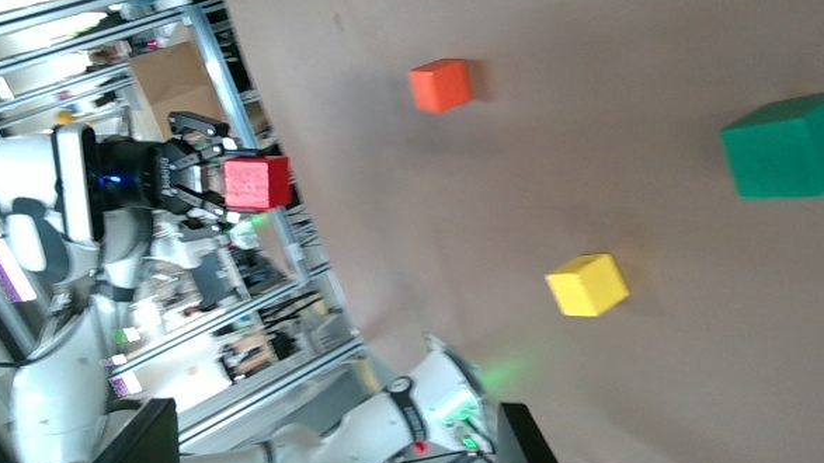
> If the gripper traveled in a straight line from the camera to each object, which trip would be longer, the green cube at pixel (772, 146) or the red block at pixel (249, 195)?
The red block
> To slide the green cube at pixel (772, 146) horizontally in the image until it touches the red block at pixel (249, 195), which way does the green cube at pixel (772, 146) move, left or right?
Left
> Suppose someone exchanges the positions of the red block at pixel (249, 195) and the green cube at pixel (772, 146); where would the green cube at pixel (772, 146) sit relative to the red block at pixel (249, 195) in the photo, right or left?
Left
